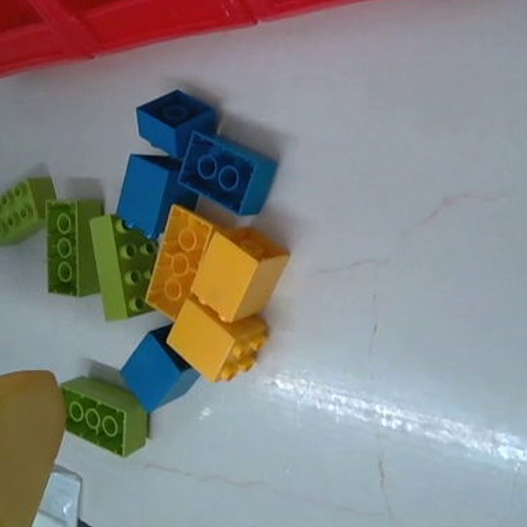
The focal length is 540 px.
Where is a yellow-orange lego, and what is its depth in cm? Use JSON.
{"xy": [219, 350], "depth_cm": 28.6}
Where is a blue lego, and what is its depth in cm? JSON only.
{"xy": [169, 117], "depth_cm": 30.3}
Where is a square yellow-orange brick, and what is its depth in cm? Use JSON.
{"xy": [244, 264], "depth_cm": 27.7}
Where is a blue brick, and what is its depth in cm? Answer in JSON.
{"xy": [154, 372], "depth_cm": 30.9}
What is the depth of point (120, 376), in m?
0.37
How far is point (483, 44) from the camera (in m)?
0.25
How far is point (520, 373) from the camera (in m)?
0.25
